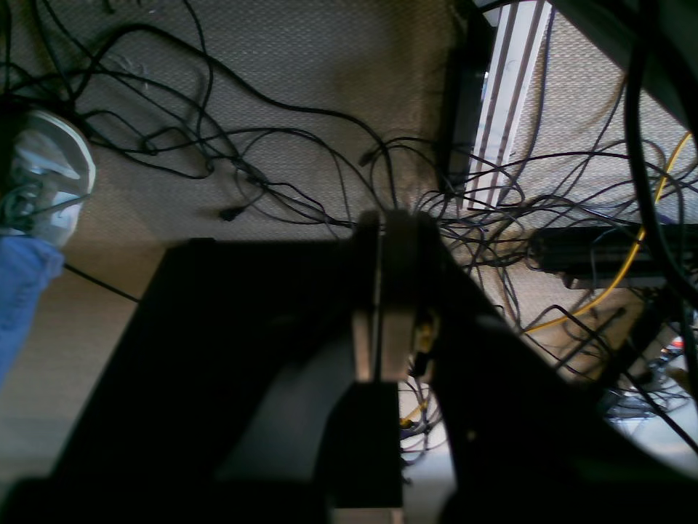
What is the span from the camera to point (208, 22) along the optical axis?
1.943 ft

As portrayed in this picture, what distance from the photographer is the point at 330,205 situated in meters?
0.78

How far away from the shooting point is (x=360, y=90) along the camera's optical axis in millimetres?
628

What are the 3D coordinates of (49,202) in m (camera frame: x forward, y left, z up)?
(0.730, 0.510, 0.101)

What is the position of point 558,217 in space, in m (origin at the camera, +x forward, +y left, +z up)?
(0.743, -0.416, 0.088)

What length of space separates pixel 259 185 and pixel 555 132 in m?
0.54

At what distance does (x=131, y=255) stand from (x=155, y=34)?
0.49 m

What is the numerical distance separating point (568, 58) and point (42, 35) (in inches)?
31.11

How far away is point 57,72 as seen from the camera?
2.189ft

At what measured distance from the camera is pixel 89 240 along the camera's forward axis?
907 millimetres

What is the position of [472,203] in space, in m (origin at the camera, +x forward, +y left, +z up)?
(0.738, -0.239, 0.112)

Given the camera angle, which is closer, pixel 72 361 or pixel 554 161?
pixel 554 161

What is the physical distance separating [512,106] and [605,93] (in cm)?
14.6

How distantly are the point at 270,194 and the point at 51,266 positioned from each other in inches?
15.62

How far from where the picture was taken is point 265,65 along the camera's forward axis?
2.040ft

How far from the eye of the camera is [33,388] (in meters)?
1.20

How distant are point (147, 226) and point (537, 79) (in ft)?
2.57

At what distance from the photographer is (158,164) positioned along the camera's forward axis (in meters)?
0.76

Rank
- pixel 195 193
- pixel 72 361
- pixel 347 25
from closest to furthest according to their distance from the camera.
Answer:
pixel 347 25, pixel 195 193, pixel 72 361

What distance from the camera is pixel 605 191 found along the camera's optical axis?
700mm

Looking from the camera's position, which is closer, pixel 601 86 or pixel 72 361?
pixel 601 86

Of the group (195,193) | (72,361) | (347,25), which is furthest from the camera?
(72,361)

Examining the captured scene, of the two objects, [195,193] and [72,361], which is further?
[72,361]
